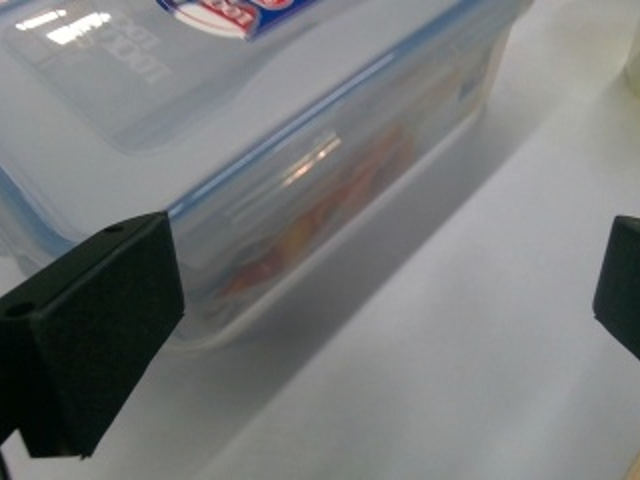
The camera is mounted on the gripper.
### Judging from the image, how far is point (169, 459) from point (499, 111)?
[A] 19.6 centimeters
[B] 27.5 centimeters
[A] 19.6 centimeters

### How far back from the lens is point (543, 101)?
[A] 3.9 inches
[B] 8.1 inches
[B] 8.1 inches

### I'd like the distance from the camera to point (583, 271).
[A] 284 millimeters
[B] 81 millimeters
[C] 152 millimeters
[C] 152 millimeters

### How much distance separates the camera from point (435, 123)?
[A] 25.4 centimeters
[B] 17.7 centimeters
[B] 17.7 centimeters

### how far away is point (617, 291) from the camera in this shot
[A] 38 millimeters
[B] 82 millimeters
[B] 82 millimeters

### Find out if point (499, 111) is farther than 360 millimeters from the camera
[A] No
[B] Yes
[A] No

